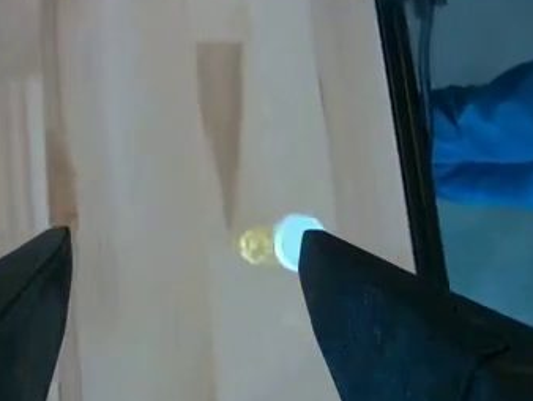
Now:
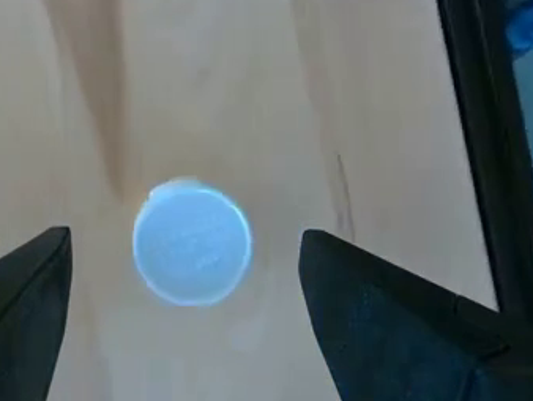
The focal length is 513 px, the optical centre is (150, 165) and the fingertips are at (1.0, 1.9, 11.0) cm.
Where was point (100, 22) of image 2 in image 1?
[230, 128]
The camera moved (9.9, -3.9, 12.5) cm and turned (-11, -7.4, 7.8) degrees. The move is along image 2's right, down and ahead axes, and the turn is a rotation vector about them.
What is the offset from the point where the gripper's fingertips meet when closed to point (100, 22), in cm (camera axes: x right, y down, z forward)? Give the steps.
Match in image 1: (230, 128)
Lens distortion: small
With the camera's turn undone = (230, 128) rotated by (11, 7.4, -7.8) degrees = (291, 8)
Disparity in x = 291 - 100 = 191 px
Pixels from centre = 291 - 150 = 141 px
Depth = (focal length · move right - pixels from centre · move ahead) / disparity = (513 · 9.9 - 141 · 12.5) / 191 = (5078.7 - 1762.5) / 191 = 3316.2 / 191 = 17.4 cm
Right of the camera = (x - centre x) · depth / focal length = (100 - 150) · 17.4 / 513 = -1.7 cm
Down from the camera = (y - centre y) · depth / focal length = (22 - 165) · 17.4 / 513 = -4.9 cm
From the fingertips = (right, down, depth) - fingertips = (-1.7, -4.9, 17.4) - (1.0, 1.9, 11.0) = (-2.7, -6.8, 6.4) cm
Between the fingers? no
